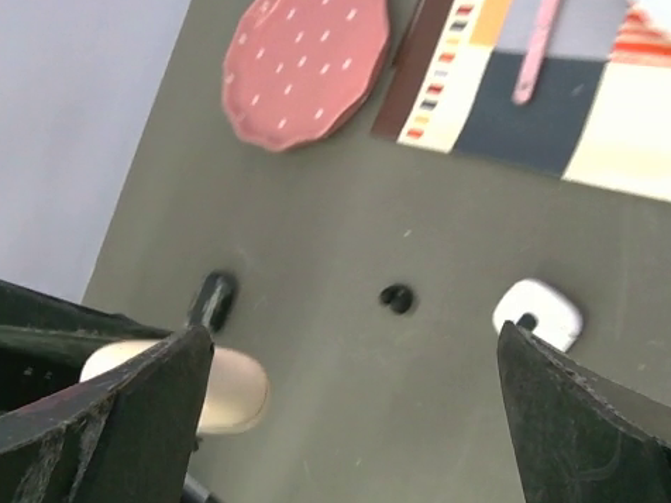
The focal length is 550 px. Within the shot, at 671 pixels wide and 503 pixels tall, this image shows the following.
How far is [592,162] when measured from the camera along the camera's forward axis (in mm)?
369

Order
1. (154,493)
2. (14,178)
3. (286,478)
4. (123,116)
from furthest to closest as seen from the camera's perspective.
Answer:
(123,116)
(14,178)
(286,478)
(154,493)

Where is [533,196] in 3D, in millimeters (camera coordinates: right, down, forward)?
(143, -40, 392)

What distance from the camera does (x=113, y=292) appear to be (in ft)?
2.180

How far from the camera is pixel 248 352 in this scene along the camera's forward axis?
20.40 inches

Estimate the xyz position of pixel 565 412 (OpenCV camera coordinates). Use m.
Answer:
(0.042, 0.030, 0.098)

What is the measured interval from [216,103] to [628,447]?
60.3cm

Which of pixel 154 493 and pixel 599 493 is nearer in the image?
pixel 599 493

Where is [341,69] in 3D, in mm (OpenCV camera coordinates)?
(6, -166, 509)

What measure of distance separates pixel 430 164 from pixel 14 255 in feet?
1.691

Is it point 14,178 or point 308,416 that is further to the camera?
point 14,178

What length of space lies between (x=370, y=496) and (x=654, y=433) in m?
0.378

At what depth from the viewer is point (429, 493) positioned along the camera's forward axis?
1.285 feet

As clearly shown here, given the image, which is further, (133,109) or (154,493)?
(133,109)

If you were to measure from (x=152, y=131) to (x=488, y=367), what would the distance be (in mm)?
495

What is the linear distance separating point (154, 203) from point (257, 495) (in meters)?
0.346

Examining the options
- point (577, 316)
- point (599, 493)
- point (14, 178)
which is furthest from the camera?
point (14, 178)

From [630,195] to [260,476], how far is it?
14.71 inches

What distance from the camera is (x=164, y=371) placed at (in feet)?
0.381

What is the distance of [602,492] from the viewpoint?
0.083m

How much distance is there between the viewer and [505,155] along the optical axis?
16.05 inches

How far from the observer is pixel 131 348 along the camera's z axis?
0.167 m

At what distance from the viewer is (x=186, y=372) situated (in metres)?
0.131
